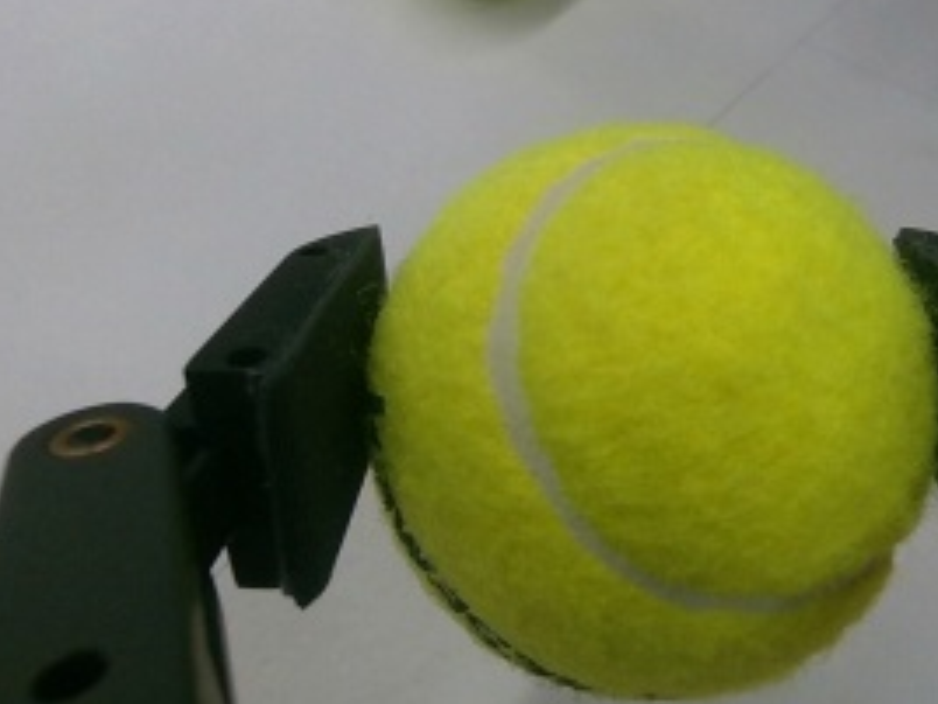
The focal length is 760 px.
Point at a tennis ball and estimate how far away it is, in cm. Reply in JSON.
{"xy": [656, 376], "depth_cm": 7.2}
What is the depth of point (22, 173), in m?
0.251
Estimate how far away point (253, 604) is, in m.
0.169
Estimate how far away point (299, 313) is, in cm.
8.4
